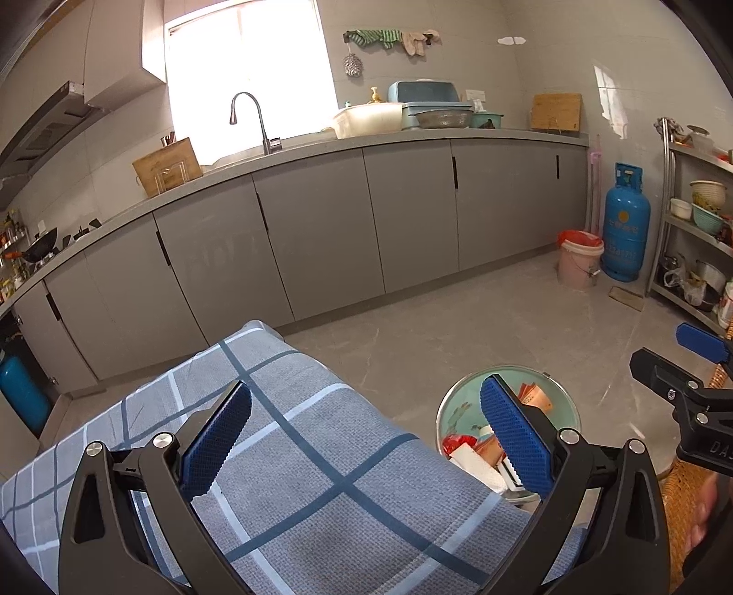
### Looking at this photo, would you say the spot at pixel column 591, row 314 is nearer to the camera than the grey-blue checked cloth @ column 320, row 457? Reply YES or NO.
NO

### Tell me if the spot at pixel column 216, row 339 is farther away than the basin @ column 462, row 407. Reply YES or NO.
YES

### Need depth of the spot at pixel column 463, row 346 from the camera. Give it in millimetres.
approx. 1041 mm

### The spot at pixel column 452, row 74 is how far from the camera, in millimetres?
approx. 1374 mm

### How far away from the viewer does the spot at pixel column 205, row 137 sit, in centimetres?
approx. 118.6 cm

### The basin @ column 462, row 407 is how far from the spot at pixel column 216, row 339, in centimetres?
approx. 109.6 cm

